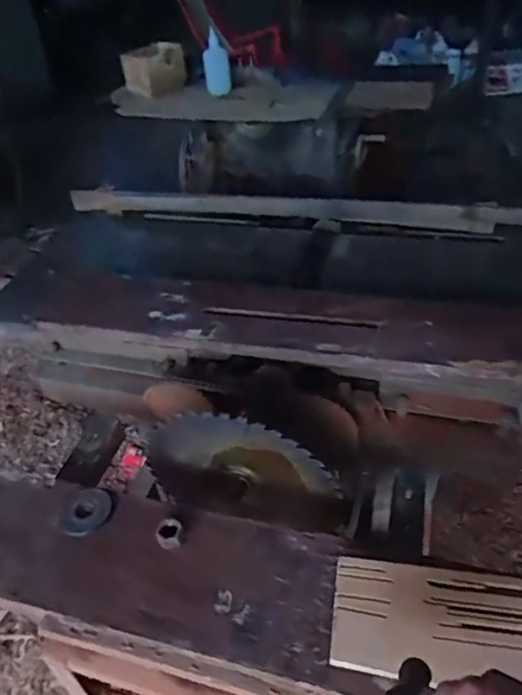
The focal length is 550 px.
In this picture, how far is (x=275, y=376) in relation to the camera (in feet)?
3.289

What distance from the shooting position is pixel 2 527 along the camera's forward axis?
2.603 feet

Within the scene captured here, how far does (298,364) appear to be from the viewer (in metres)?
1.048

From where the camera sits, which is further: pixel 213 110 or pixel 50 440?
pixel 50 440

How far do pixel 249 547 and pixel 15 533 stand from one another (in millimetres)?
341

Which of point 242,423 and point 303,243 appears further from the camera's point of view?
point 303,243

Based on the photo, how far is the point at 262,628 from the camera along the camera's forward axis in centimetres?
65.2

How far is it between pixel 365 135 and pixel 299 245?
2.571 feet

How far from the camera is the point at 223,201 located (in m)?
1.551

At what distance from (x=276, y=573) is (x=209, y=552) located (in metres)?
0.094

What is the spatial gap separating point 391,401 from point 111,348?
0.585 m

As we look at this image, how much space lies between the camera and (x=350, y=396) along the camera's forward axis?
1.006m

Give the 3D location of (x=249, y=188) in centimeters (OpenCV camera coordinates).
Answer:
(-4.9, -69.2, 238.3)

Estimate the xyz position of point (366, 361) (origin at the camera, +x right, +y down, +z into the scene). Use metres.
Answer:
(0.187, 0.025, 0.973)

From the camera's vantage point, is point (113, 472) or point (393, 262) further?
point (113, 472)

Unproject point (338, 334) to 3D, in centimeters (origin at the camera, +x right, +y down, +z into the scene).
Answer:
(14.5, -2.4, 101.9)

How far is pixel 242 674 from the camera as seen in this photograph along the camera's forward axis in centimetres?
62.0

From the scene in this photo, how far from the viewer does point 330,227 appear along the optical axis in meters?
1.480

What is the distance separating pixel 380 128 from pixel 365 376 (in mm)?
1302

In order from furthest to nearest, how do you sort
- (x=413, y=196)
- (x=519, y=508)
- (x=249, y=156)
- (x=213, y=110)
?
(x=413, y=196), (x=249, y=156), (x=213, y=110), (x=519, y=508)

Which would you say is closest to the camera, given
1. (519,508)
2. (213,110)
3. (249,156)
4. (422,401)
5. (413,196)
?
(422,401)

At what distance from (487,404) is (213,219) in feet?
3.025

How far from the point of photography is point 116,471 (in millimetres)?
1919
